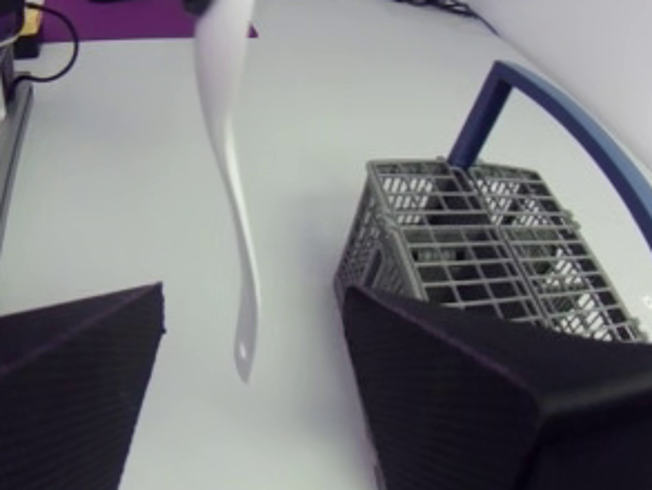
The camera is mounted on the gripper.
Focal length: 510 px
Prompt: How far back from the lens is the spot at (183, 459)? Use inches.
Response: 11.3

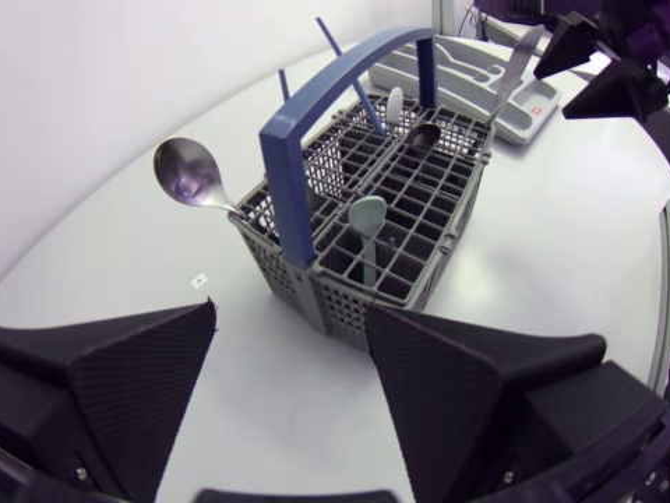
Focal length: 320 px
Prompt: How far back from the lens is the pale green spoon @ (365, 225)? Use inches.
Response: 7.9

